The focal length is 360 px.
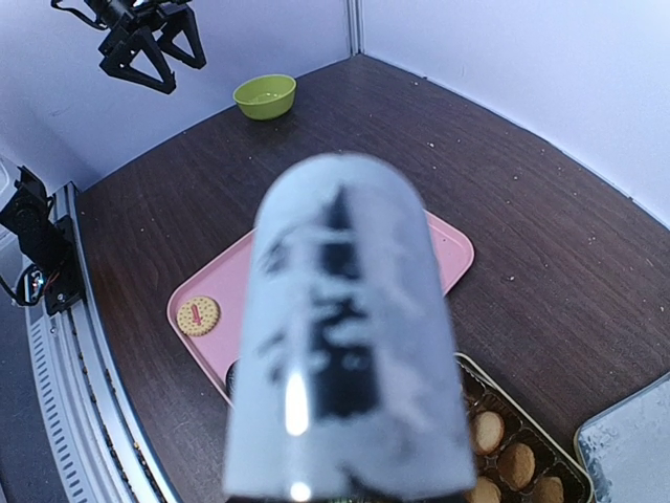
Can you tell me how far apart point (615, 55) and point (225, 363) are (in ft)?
2.131

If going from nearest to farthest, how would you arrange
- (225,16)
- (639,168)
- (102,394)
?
(102,394), (639,168), (225,16)

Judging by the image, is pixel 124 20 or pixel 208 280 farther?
pixel 208 280

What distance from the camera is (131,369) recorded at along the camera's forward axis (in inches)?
13.06

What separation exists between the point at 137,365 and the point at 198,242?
0.174 meters

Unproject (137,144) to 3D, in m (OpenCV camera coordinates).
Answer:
(-0.408, -0.210, 0.615)

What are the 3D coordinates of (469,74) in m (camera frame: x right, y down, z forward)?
(0.251, -0.337, 0.602)

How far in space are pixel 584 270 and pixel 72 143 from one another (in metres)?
0.853

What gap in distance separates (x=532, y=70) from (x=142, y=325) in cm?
68.9

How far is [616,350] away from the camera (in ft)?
0.983

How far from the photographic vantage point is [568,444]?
25.2 centimetres

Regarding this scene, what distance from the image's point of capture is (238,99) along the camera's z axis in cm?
58.3

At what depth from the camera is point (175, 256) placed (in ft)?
1.390

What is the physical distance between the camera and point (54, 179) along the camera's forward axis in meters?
0.533

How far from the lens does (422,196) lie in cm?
45.6

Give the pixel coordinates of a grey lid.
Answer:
(628, 451)

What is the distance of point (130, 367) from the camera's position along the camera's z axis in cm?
33.4

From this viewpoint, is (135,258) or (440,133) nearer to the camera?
(135,258)
